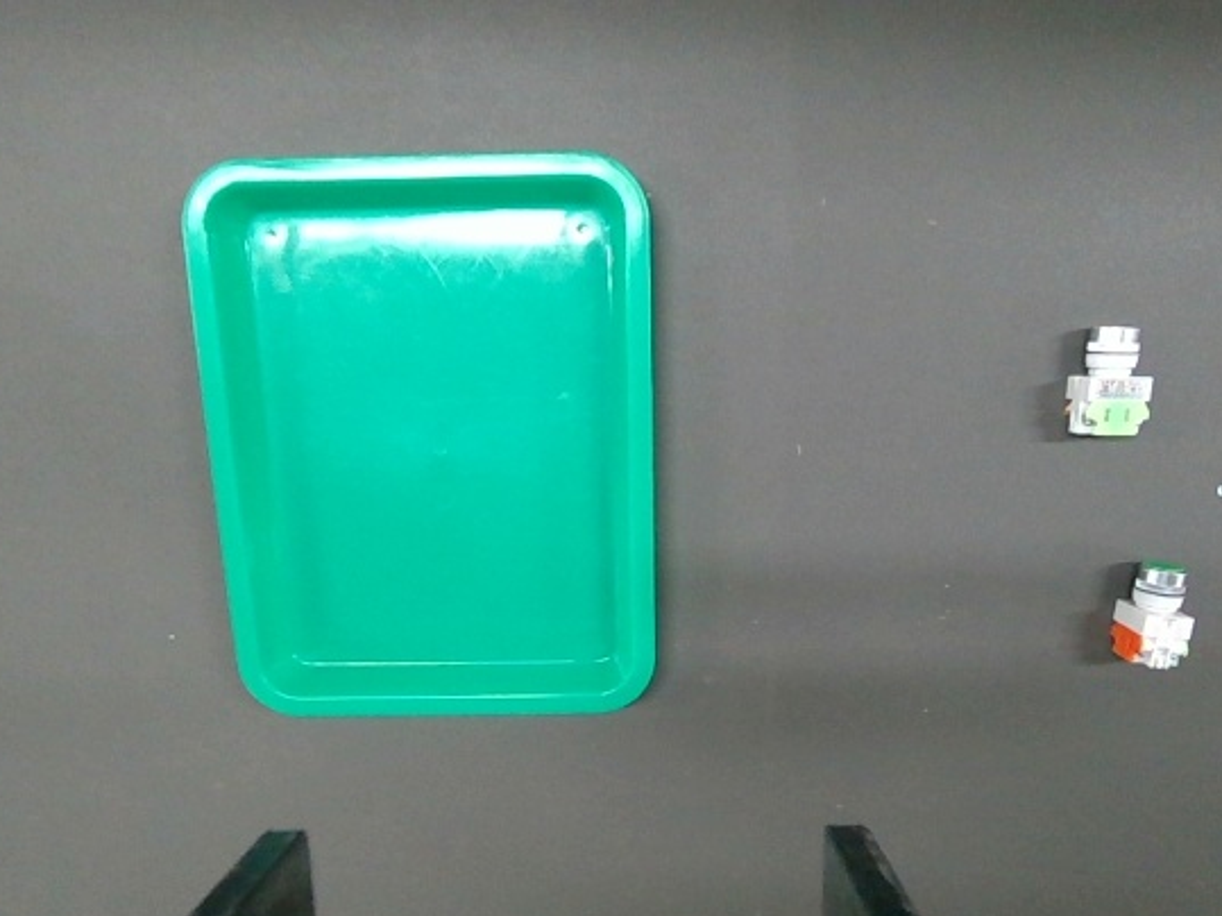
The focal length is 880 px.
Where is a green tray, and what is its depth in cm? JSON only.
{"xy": [418, 431], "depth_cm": 55.0}
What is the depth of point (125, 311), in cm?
53.5
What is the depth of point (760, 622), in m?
0.578
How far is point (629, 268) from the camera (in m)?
0.496
